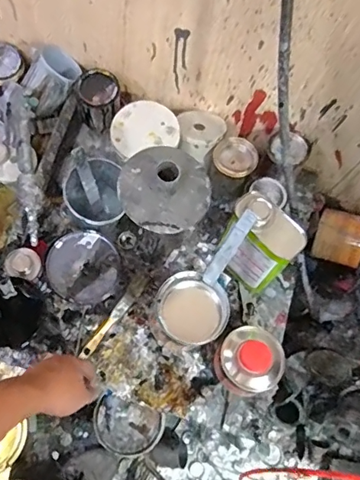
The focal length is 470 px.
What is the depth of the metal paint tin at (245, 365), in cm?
76.2
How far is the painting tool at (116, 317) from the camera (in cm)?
80.6
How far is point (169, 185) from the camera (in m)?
0.54
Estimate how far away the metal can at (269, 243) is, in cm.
75.6
